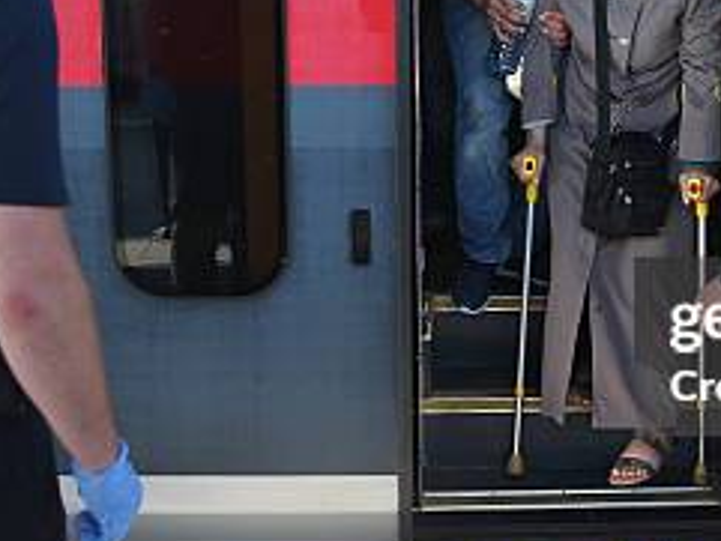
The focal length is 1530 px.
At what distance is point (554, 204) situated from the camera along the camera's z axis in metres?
4.09

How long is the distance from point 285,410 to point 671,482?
3.71 ft

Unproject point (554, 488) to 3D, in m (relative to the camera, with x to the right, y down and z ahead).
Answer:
(0.51, 0.57, 4.03)

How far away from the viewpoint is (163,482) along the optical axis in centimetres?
360

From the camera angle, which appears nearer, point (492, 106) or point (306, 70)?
point (306, 70)

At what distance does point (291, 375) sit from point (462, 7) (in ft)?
4.46

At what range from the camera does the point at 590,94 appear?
395 cm

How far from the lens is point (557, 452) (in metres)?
4.23

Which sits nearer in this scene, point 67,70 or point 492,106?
point 67,70

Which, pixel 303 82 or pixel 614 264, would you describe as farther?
pixel 614 264

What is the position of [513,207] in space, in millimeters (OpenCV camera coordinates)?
(453, -186, 4526)

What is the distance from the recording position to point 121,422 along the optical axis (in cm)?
357

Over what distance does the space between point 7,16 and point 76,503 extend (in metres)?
2.07

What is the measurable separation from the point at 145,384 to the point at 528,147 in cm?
124

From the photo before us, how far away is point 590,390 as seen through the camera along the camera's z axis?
433 cm

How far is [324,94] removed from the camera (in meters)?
3.39

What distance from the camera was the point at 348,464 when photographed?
141 inches

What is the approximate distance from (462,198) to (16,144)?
2674 mm

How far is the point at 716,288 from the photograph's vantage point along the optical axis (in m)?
3.25

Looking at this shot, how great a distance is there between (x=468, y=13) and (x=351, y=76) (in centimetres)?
107

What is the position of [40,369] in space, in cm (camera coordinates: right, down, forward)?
(-38, 12, 187)
